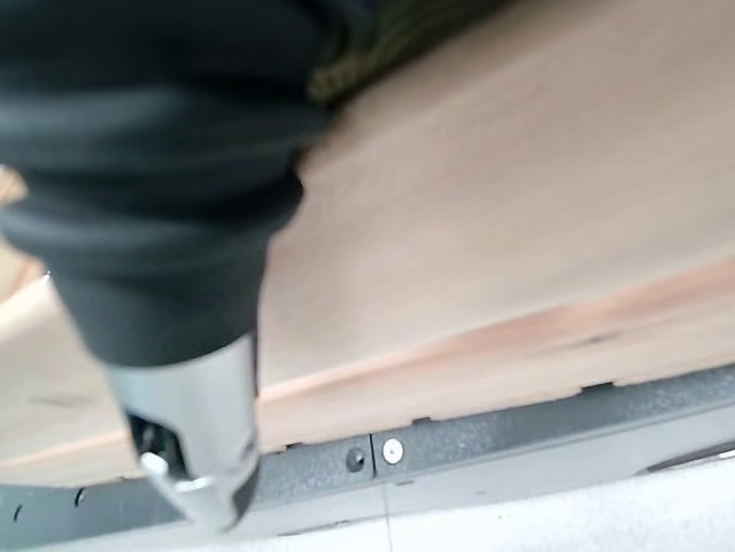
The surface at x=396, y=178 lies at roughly 7.0 cm from the camera.
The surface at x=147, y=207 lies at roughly 5.4 cm from the camera.
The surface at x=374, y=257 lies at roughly 8.8 cm from the camera.
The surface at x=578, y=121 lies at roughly 6.3 cm from the camera.
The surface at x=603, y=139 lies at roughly 6.6 cm from the camera.
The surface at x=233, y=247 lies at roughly 6.1 cm from the camera.
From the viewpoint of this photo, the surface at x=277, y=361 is 13.3 cm away.
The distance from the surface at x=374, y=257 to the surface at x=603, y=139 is 5.0 cm.
